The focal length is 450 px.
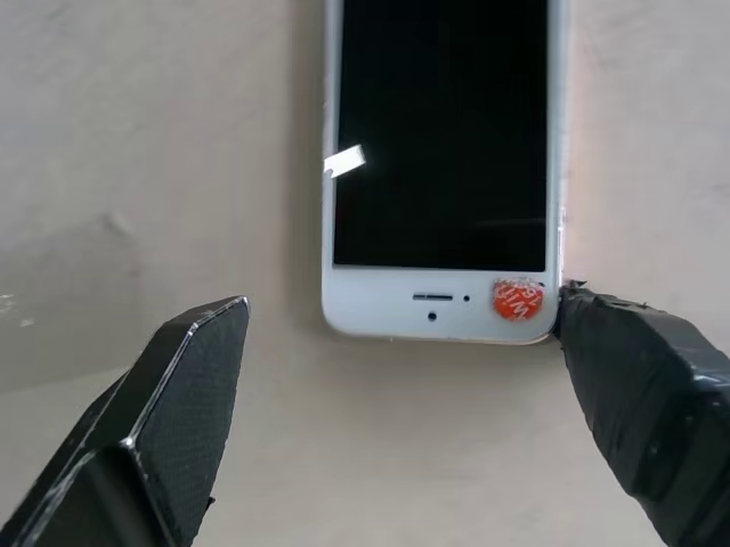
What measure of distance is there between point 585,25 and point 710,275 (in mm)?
60

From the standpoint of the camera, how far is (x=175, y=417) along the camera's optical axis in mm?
67

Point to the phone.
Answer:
(444, 158)

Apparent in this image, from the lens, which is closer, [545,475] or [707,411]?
[707,411]

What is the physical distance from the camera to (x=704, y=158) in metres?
0.094

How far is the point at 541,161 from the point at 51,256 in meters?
0.147

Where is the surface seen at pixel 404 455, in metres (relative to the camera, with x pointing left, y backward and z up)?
(-0.011, -0.113, -0.046)

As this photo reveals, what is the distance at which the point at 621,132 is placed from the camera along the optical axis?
0.319ft

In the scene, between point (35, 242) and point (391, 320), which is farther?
point (35, 242)

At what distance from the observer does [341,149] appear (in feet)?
0.369

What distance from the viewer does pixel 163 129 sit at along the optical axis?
0.130 metres

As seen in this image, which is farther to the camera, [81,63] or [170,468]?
[81,63]

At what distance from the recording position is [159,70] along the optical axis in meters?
0.129

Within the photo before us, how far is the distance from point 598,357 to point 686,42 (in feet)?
0.228

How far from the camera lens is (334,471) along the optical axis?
0.118 metres

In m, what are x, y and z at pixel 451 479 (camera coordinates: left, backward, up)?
(-0.022, -0.109, -0.051)

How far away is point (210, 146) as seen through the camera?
126 millimetres

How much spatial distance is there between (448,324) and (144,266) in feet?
0.296
